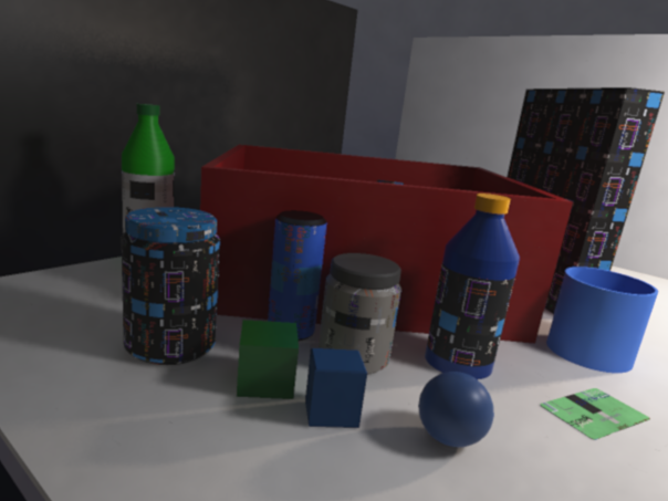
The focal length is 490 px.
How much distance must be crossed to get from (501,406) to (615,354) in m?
0.172

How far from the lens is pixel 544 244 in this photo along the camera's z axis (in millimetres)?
565

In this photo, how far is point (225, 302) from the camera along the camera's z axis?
56.5cm

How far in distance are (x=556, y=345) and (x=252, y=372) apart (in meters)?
0.361

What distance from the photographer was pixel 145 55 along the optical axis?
34.61 inches

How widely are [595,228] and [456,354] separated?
0.293 m

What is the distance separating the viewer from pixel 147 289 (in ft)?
1.389

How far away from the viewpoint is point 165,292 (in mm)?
425

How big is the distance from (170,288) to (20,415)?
148mm

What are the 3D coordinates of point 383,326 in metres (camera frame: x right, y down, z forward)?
(0.045, 0.071, 0.464)

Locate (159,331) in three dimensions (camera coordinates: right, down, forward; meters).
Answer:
(-0.158, 0.073, 0.434)

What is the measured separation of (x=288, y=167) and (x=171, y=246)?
42.0 centimetres

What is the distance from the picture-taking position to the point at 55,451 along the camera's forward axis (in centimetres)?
32.7

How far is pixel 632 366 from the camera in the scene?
56.0 centimetres

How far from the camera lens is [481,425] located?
1.207 feet

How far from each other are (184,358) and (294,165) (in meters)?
0.440

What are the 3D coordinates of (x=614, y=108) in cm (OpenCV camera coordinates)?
(33.2, -16.8, 61.8)

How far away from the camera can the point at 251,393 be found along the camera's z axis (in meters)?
0.419
